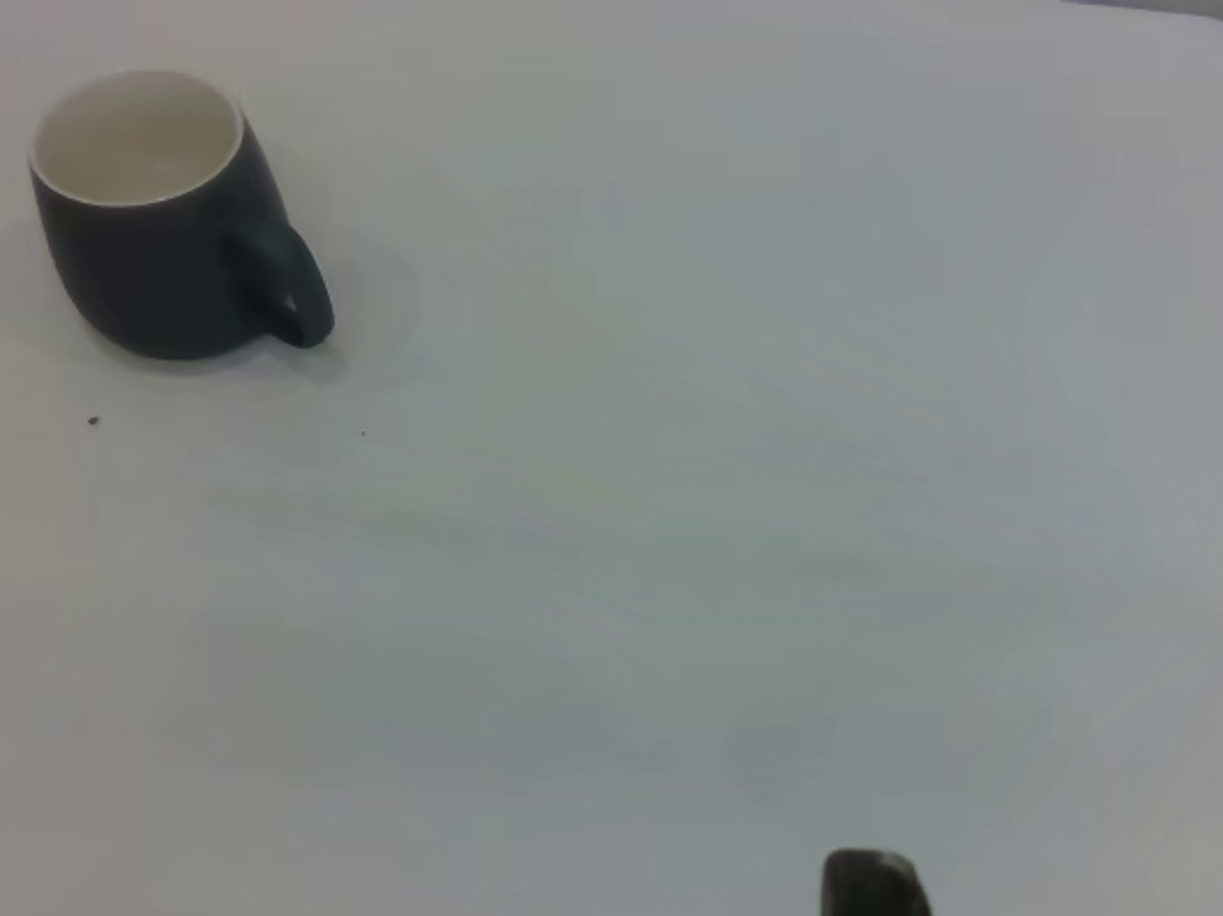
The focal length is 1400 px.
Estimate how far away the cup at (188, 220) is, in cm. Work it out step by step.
Actual size: about 9.3 cm
Endpoints: (62, 281), (272, 180)
Apparent size = sqrt((272 - 62)^2 + (281 - 180)^2) = 233 px
Depth = focal length * actual size / apparent size = 1400 * 9.3 / 233 = 55.9 cm
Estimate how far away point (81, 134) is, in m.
0.550
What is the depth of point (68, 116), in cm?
54.9
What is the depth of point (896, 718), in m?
0.522
